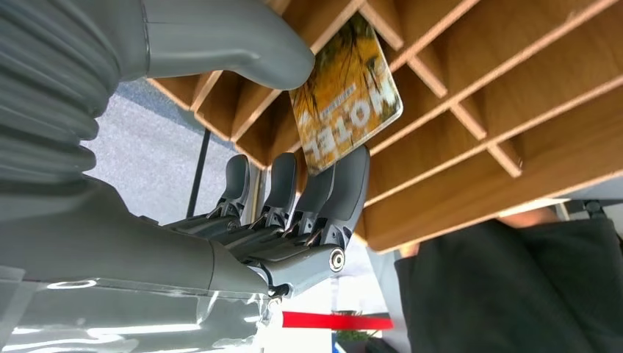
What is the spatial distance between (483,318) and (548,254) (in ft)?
0.575

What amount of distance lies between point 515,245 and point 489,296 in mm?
116

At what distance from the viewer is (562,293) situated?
57.8 cm

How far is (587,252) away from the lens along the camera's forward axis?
57.1 cm

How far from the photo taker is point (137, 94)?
4.072ft

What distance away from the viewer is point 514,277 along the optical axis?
614 millimetres

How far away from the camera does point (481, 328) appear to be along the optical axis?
621mm

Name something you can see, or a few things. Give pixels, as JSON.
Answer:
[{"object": "yellow card", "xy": [345, 91]}]

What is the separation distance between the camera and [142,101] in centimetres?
127.7

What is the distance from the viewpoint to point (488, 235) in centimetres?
66.3

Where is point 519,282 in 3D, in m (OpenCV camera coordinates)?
(0.406, 0.198, 0.607)

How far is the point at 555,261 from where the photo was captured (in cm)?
59.4

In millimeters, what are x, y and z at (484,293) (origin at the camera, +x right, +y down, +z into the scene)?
(354, 228, 637)

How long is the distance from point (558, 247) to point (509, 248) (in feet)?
0.265
